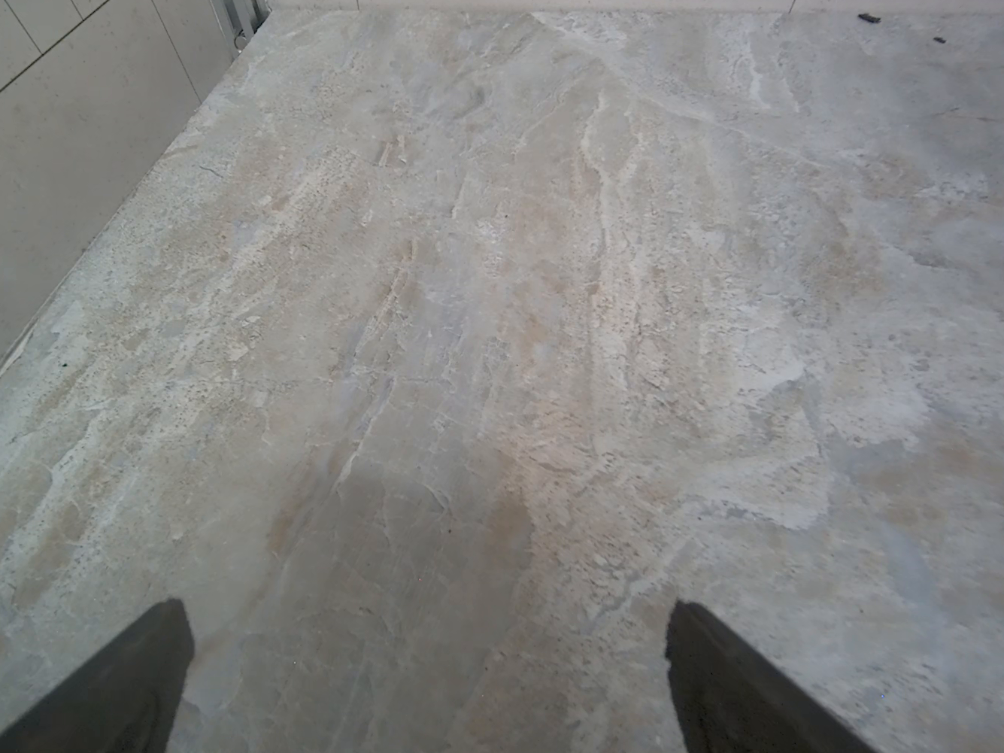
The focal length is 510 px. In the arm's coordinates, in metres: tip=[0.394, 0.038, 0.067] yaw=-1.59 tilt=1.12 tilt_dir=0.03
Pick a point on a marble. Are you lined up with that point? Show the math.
Marble: at (547, 323)
Spot straight below the gripper: (450, 656)
Offset right in the picture ~ 0.041 m
Offset up in the picture ~ 0.102 m
Picture right, in the arm's axes = (cos(yaw), sin(yaw)) = (cos(-1.59), sin(-1.59)) = (-0.019, -1.000)
Picture up, in the arm's axes = (-sin(yaw), cos(yaw)) = (1.000, -0.019)
Move = offset right * picture right + offset up * picture up = 0.041 * (-0.019, -1.000) + 0.102 * (1.000, -0.019) = (0.101, -0.043) m
Target = tip + move = (0.394, 0.038) + (0.101, -0.043) = (0.495, -0.005) m
Distance to move = sqrt(0.101**2 + (-0.043)**2) = 0.110 m
Lined up (within 0.02 m)? 0.110 >= 0.02, so no
